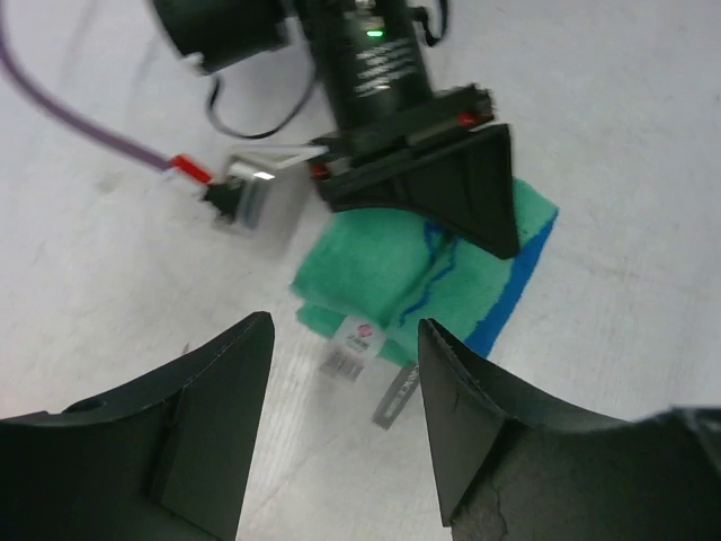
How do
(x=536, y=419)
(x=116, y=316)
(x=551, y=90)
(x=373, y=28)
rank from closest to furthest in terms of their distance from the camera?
(x=536, y=419)
(x=373, y=28)
(x=116, y=316)
(x=551, y=90)

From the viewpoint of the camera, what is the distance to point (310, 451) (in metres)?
0.283

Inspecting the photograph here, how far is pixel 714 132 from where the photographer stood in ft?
1.026

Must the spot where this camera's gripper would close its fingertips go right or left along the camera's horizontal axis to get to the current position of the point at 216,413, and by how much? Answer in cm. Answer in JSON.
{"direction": "left", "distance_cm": 2.6}

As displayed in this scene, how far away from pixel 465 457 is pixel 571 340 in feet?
0.794

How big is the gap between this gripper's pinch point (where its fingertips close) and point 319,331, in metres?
0.147

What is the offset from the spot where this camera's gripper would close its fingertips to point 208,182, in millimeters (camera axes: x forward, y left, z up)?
(77, 71, 65)

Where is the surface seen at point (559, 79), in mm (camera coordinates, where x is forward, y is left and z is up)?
(318, -146, 142)

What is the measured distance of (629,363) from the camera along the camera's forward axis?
0.291m

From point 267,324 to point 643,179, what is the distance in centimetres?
29.4

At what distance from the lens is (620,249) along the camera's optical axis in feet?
0.989

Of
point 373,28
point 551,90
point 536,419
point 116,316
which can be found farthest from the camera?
point 551,90

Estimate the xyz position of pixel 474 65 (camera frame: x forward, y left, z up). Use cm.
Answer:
(31.9, -8.5, 15.2)

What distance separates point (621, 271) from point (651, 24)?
7.40 inches

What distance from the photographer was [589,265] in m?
0.300

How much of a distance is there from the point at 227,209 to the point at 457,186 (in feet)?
0.402

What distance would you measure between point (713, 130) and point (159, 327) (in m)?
0.411

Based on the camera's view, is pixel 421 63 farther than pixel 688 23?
No

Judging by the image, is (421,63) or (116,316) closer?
(421,63)

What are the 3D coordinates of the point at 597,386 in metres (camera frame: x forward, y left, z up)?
(0.289, -0.158, -0.073)

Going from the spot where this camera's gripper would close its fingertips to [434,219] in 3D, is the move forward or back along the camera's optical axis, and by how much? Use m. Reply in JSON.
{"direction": "forward", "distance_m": 0.097}

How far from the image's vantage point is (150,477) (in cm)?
6.6

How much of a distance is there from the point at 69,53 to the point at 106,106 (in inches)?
2.00

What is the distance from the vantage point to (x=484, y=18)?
32.4 cm

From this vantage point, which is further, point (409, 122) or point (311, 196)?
point (311, 196)

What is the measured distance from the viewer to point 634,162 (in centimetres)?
31.0

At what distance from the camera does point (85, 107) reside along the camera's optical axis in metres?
0.313
